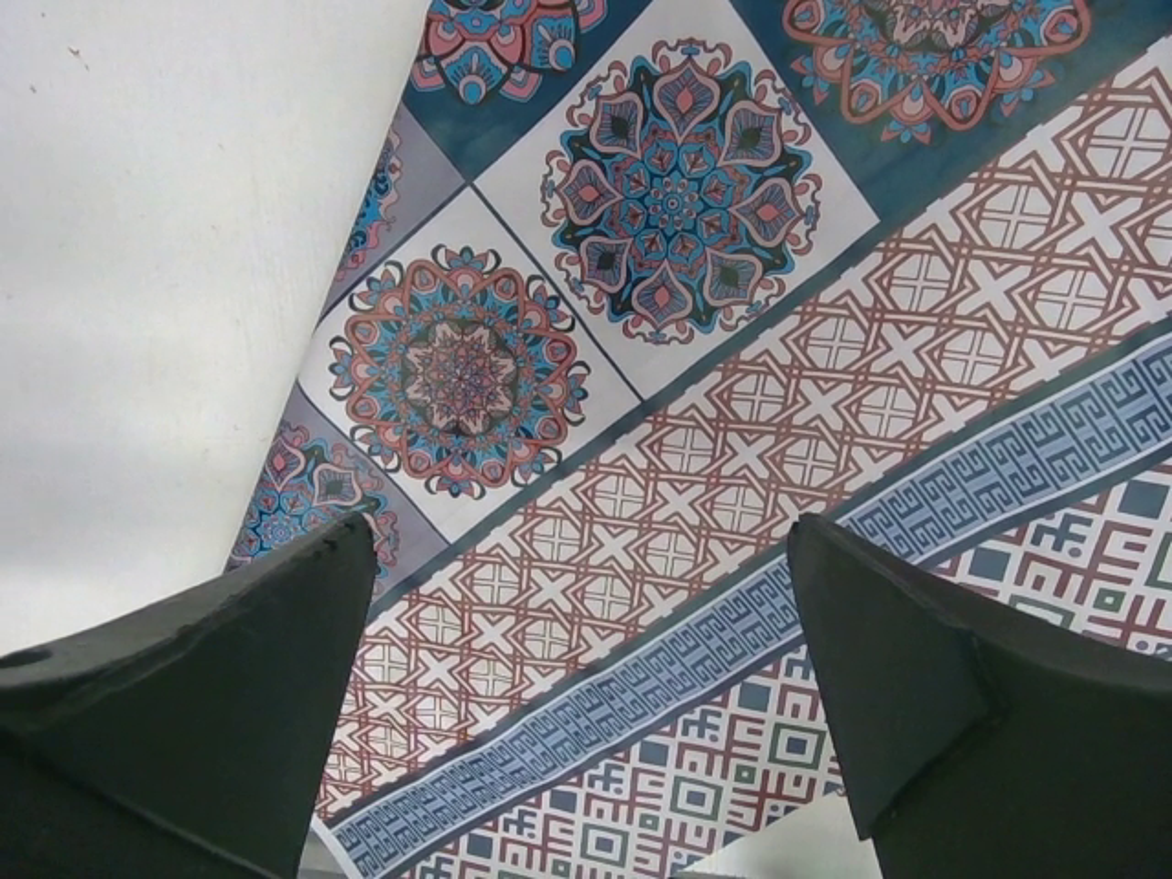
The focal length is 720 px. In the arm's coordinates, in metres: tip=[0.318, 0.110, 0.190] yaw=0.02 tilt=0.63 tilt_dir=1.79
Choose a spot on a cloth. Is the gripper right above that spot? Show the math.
Cloth: pixel (702, 273)
Spot straight below the gripper: (639, 386)
Offset right in the image ≈ 0.024 m
Offset up in the image ≈ 0.048 m
Image right, in the arm's axes = (cos(yaw), sin(yaw)) = (cos(0.02), sin(0.02)) = (1.000, 0.020)
Image up, in the arm's axes = (-sin(yaw), cos(yaw)) = (-0.020, 1.000)
Move = offset right × image right + offset up × image up = 0.024 × (1.000, 0.020) + 0.048 × (-0.020, 1.000) = (0.023, 0.048) m
Goal = tip + move = (0.318, 0.110) + (0.023, 0.048) = (0.341, 0.158) m
Length of the move = √(0.023² + 0.048²) = 0.053 m
Lined up (within 0.02 m)? 0.053 ≥ 0.02, so no
